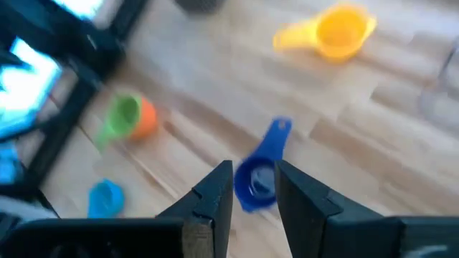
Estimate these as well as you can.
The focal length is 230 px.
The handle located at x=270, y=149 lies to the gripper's right.
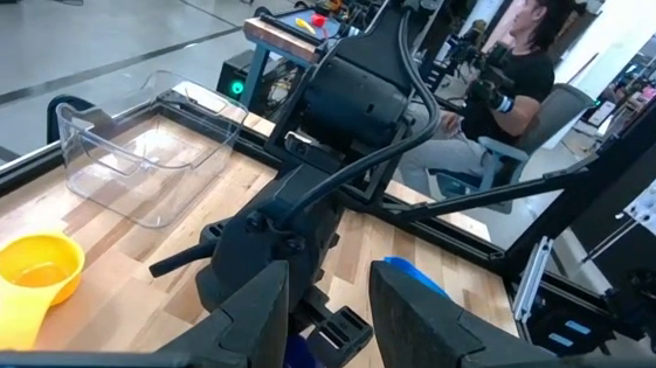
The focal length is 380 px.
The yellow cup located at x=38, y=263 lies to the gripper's left.
